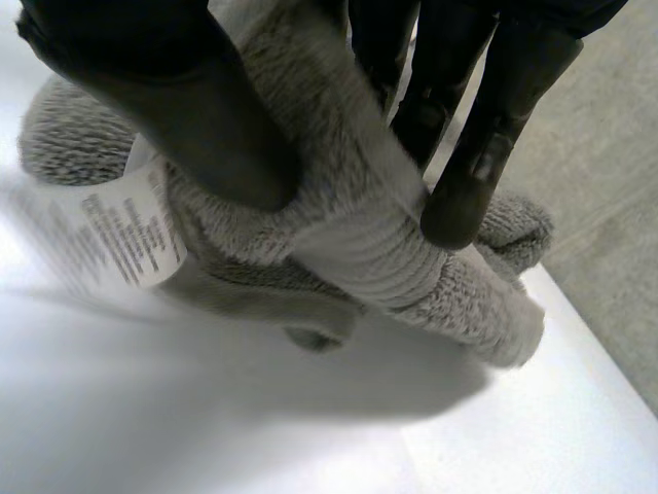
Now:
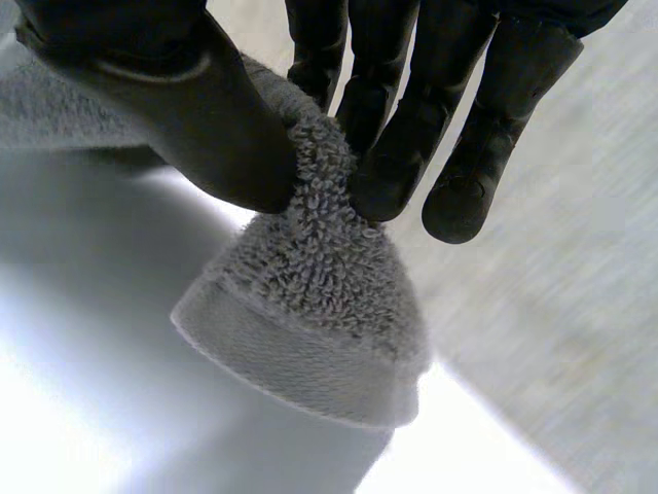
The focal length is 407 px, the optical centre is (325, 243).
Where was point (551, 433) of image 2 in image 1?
out of view
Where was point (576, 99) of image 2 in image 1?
out of view
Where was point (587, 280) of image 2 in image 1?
out of view
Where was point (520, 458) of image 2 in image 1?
out of view
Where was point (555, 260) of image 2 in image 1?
out of view
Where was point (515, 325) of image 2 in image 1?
out of view
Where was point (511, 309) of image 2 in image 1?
out of view
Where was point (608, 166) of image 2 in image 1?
out of view
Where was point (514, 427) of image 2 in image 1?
out of view
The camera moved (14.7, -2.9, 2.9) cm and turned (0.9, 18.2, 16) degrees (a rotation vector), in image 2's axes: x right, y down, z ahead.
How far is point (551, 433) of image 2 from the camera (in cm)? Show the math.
Match in image 1: out of view, so can't triangulate
Estimated depth ≈ 55.1 cm
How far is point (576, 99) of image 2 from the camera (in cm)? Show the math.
Match in image 1: out of view, so can't triangulate
Estimated depth ≈ 53.3 cm
